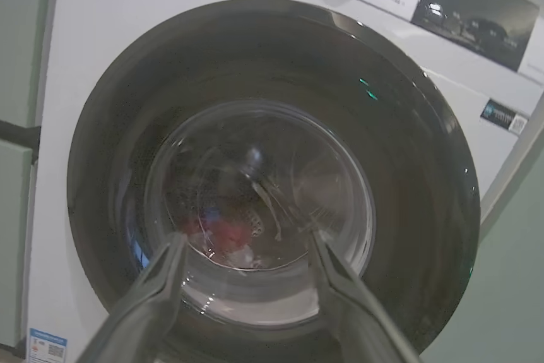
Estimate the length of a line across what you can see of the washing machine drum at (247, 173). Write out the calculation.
Physical size ≈ 47.7 cm
Endpoints: (120, 54), (429, 343)
Size in the image = sqrt((429 - 120)^2 + (343 - 54)^2) = 423 px
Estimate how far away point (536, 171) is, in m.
0.422
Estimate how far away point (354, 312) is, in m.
0.076
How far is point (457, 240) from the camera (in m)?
0.313
